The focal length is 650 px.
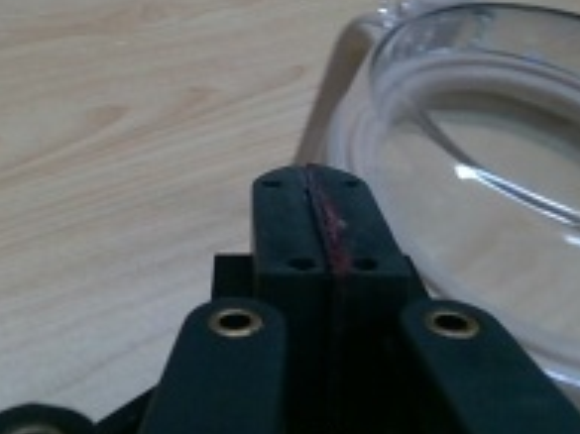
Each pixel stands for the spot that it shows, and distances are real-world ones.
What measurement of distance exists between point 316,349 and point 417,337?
0.016 m

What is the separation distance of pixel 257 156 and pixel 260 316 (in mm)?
171

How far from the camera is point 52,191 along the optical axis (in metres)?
0.210

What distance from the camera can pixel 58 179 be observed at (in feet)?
0.700

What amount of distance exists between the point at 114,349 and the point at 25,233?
5.0 centimetres

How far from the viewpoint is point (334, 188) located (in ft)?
0.361

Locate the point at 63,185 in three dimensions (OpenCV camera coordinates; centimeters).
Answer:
(-7.6, -1.1, 21.2)

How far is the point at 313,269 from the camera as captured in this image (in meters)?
0.084

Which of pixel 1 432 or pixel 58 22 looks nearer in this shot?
pixel 1 432

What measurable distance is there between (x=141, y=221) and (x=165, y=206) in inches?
0.42

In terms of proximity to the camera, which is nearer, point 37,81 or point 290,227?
point 290,227

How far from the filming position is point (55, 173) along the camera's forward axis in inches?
8.44

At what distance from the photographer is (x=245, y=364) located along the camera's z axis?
0.066m

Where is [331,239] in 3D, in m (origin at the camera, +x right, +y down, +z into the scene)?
(0.006, 0.003, 0.091)

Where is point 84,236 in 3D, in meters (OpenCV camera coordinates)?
(-0.065, 0.006, 0.201)

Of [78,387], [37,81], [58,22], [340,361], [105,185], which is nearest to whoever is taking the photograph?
[340,361]

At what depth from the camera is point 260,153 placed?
243mm

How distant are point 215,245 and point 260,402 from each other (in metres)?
0.152

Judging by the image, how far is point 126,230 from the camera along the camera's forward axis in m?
0.207

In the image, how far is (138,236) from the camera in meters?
0.206

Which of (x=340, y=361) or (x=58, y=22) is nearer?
(x=340, y=361)

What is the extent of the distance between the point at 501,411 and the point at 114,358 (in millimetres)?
137

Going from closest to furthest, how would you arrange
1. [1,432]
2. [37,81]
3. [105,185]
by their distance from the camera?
[1,432] < [105,185] < [37,81]
